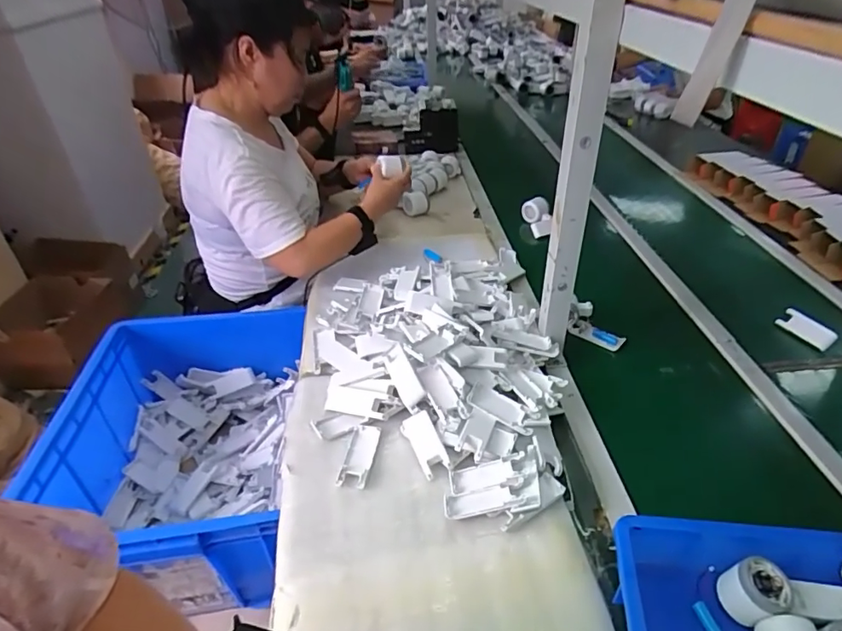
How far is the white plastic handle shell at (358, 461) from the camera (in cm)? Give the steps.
Edges: (376, 425), (355, 487)
True size ≈ 9.0 cm
Size in the image = √((376 − 355)² + (487 − 425)²) = 65 px
Focal length ≈ 510 px
Depth = focal length × true size / size in the image = 510 × 9.0 / 65 = 70.6 cm
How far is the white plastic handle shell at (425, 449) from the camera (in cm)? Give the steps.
Edges: (417, 411), (448, 471)
True size ≈ 9.5 cm
Size in the image = √((448 − 417)² + (471 − 411)²) = 68 px
Depth = focal length × true size / size in the image = 510 × 9.5 / 68 = 71.2 cm
